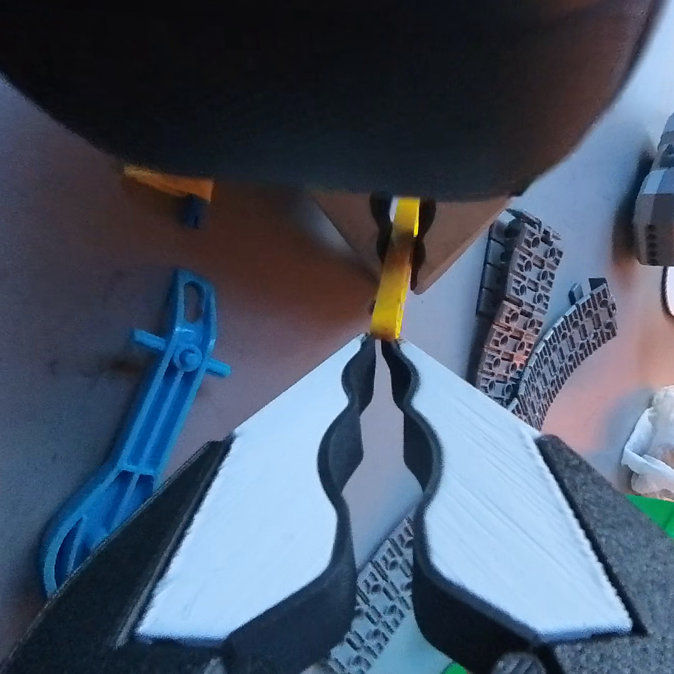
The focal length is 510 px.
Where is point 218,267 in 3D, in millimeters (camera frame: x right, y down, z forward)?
(-35, -20, 164)

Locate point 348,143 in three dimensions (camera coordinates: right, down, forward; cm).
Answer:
(0.1, -1.6, 4.7)

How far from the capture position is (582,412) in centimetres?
32.3

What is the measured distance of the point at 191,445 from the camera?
15.9 cm

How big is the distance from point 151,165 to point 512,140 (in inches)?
1.41

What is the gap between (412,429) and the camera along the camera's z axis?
10.1 centimetres

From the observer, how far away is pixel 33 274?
13.5 centimetres

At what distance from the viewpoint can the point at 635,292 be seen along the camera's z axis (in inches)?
14.31

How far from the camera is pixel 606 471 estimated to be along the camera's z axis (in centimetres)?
35.2

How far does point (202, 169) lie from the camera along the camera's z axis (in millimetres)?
54

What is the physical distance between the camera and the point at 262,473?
0.09 metres

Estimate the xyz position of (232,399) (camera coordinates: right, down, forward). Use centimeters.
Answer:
(-3.3, 2.2, 16.8)

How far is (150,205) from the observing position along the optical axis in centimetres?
15.2

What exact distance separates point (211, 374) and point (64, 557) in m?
0.06
